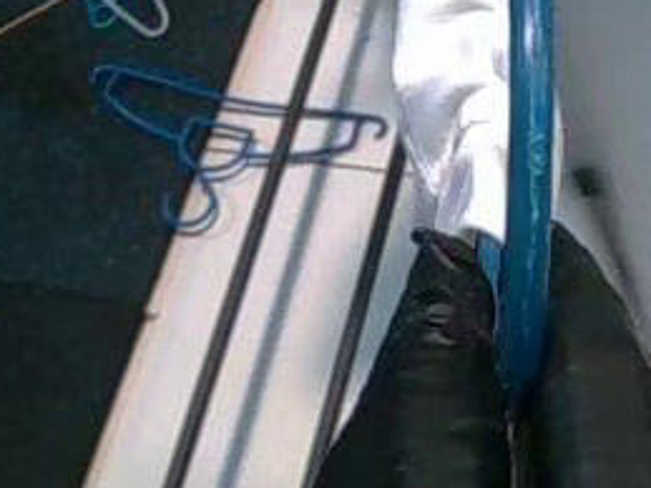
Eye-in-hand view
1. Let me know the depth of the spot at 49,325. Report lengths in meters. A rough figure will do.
Its depth is about 1.01 meters.
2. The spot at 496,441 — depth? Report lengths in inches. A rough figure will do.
That's 3 inches.
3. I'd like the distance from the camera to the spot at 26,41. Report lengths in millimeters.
1162 millimeters, roughly.
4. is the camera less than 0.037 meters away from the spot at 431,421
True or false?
False
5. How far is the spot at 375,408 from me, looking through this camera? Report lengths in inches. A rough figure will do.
Roughly 3 inches.
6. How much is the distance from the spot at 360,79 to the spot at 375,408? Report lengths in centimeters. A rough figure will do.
Approximately 101 centimeters.
